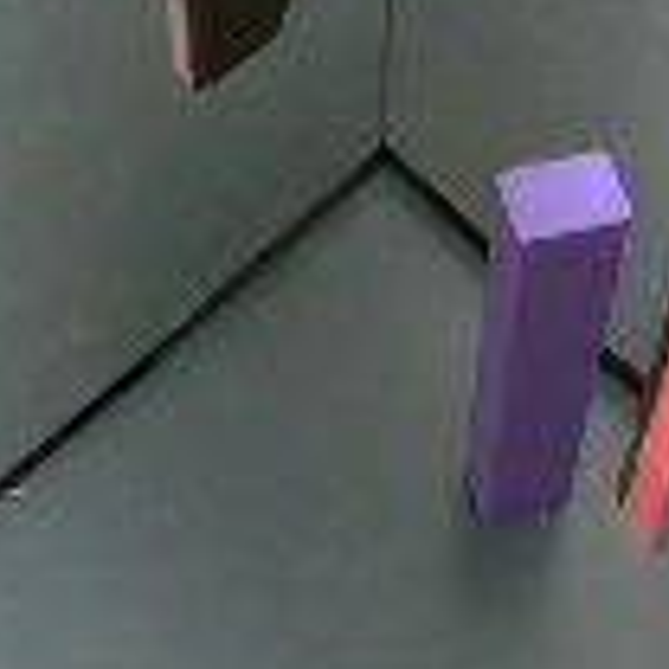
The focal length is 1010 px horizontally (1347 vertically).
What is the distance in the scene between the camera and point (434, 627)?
1.042 ft

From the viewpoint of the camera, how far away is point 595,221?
0.27 meters

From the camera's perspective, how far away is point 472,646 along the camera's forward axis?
0.31 meters

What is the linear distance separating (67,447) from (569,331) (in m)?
0.18

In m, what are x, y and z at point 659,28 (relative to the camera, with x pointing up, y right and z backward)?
(0.082, 0.116, -0.363)

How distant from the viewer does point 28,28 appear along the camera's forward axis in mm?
348

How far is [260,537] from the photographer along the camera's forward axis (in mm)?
335

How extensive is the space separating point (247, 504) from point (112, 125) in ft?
0.37

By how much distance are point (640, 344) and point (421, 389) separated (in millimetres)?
78

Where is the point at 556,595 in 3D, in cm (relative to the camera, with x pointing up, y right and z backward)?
(-6.4, 7.2, -32.2)

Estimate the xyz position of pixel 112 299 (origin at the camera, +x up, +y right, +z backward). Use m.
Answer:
(0.009, -0.078, -0.361)

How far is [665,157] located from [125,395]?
0.20m

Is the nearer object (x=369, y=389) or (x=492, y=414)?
(x=492, y=414)

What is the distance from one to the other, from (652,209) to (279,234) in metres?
0.14

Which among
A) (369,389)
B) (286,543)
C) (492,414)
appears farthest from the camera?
(369,389)

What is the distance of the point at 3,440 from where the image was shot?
0.34 m

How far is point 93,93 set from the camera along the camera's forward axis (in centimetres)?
35.8

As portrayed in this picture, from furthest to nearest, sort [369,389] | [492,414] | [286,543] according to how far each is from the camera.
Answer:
[369,389] > [286,543] > [492,414]

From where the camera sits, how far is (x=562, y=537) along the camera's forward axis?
333 millimetres

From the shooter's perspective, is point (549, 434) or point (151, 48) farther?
point (151, 48)

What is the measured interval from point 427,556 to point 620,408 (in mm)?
85

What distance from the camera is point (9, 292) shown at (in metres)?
0.34
